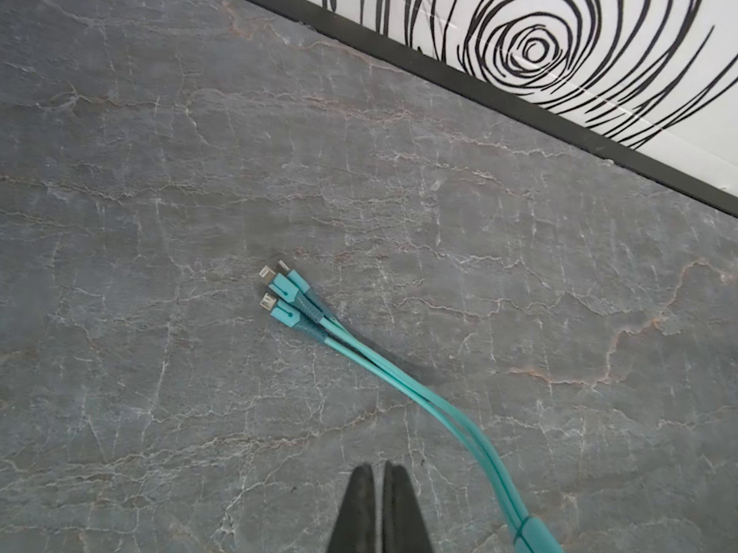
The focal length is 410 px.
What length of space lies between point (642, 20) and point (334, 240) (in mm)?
260

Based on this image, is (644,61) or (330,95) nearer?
(330,95)

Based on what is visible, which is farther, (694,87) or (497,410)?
(694,87)

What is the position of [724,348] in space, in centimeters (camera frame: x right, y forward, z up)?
(28.0, 32.2, -5.2)

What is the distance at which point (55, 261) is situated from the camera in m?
0.197

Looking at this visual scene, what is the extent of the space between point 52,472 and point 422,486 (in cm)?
17.0

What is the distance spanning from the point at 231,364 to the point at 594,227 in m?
0.268

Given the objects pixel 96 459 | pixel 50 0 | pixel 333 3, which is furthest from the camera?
pixel 333 3

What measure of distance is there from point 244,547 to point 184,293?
11.3 centimetres

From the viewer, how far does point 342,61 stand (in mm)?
269

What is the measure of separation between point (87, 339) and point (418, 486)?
176mm

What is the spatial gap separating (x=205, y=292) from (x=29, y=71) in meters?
0.140

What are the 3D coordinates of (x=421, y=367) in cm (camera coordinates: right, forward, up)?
(3.1, 24.1, -4.8)

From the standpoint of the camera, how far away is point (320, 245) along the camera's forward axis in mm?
237

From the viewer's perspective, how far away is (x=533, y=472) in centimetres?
24.9

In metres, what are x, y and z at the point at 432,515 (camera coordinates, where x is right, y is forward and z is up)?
(0.034, 0.226, -0.117)

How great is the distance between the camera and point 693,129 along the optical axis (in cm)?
34.5

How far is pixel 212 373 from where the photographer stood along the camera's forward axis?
0.680ft

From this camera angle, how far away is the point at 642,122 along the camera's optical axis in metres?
0.348

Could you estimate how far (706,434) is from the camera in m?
0.297

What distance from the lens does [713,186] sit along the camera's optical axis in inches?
15.45

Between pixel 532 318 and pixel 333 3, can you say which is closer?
pixel 532 318

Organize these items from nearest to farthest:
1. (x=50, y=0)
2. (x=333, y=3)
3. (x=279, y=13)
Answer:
(x=50, y=0), (x=279, y=13), (x=333, y=3)
